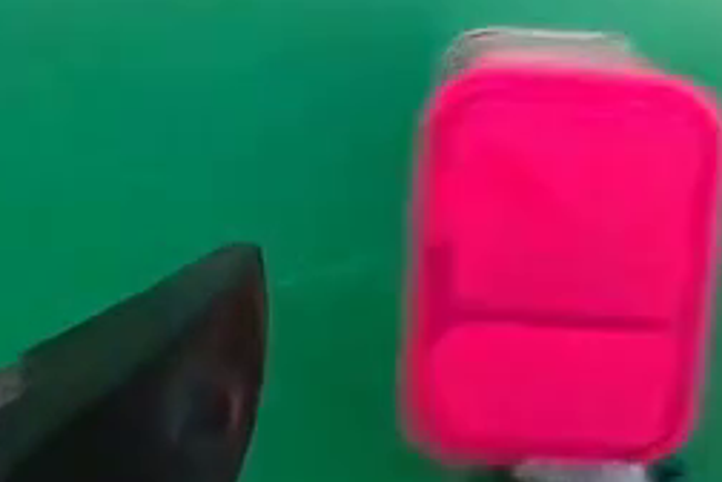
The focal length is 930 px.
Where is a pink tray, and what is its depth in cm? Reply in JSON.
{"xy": [574, 164], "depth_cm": 14.7}
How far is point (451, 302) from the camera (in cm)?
15.0
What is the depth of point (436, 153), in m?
0.148
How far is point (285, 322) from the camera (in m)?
0.238
